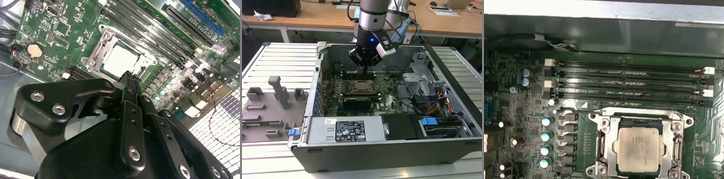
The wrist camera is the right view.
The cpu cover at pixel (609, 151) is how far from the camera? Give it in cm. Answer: The cpu cover at pixel (609, 151) sits about 23.4 cm away.
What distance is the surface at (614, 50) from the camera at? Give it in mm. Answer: That's 228 mm.
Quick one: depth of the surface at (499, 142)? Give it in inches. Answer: 9.8 in, roughly.
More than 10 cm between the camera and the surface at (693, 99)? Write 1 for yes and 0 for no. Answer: 1
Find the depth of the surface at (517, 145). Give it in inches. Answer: The depth is 10.0 in.
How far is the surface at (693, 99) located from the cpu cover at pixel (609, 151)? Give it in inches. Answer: Just about 3.7 in.
